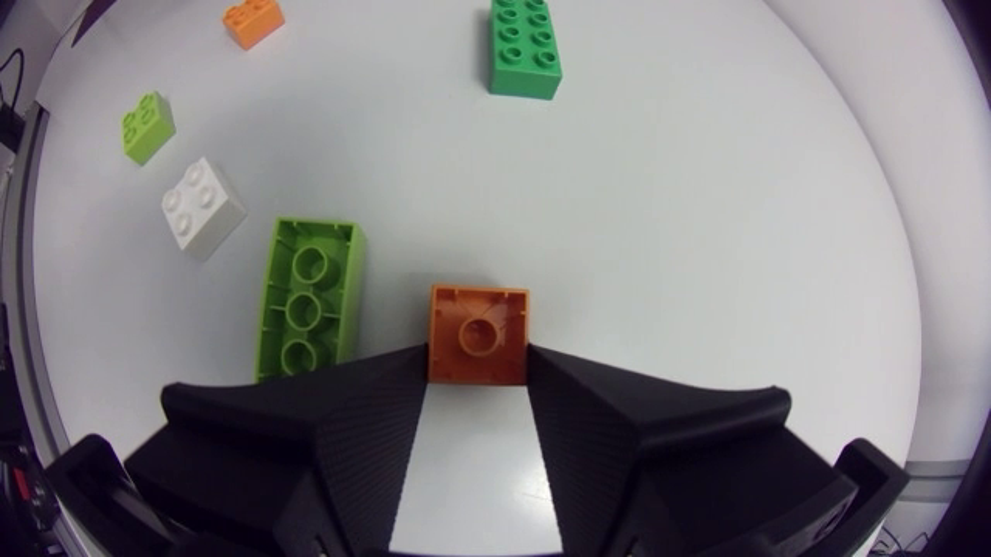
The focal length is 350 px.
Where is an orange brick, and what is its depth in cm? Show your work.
Pixel: (480, 316)
Endpoints: (429, 333), (527, 337)
Size in pixels = √((527 - 429)² + (337 - 333)²) = 98 px
Actual size ≈ 3.1 cm
Distance from the camera = focal length · actual size / size in pixels = 350 · 3.1 / 98 = 11.1 cm
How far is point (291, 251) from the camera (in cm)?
11.8
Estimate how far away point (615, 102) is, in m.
0.17
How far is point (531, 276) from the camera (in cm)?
13.8
